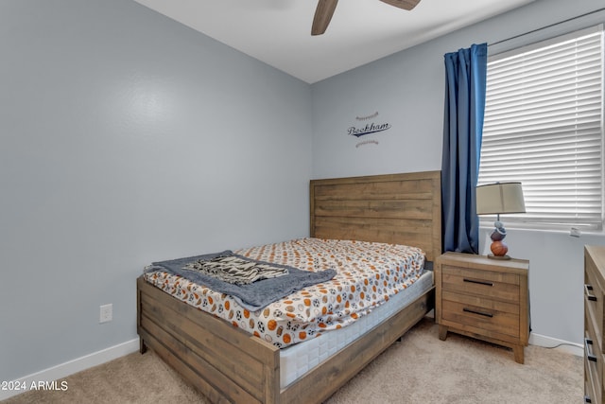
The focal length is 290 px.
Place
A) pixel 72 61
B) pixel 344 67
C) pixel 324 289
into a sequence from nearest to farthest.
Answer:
pixel 324 289 < pixel 72 61 < pixel 344 67

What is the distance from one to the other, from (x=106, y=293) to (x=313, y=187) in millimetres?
2416

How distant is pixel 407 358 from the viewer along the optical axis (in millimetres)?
2000

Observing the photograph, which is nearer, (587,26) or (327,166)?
(587,26)

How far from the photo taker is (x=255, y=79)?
3.10 metres

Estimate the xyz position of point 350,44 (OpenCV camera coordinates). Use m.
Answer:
(0.48, -1.56, 2.84)

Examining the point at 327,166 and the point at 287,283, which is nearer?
the point at 287,283

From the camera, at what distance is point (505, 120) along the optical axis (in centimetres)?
242

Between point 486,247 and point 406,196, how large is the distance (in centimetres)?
81

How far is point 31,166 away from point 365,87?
303 centimetres

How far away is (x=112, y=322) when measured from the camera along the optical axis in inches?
80.8

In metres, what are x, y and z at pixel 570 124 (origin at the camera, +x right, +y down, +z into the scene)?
(1.99, -0.58, 2.13)

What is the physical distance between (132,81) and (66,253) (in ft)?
4.30

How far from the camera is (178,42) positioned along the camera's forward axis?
246 centimetres

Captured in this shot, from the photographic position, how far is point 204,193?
262 centimetres

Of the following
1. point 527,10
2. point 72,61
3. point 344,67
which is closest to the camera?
point 72,61

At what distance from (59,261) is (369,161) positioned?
9.33 feet

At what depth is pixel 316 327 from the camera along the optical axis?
4.57ft

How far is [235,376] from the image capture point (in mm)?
1326

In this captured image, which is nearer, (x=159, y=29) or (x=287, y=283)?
(x=287, y=283)

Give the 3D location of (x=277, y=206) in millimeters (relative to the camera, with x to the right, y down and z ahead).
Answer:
(-291, 55, 3322)

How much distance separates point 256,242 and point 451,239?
1.90 metres

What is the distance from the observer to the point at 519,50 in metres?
2.31
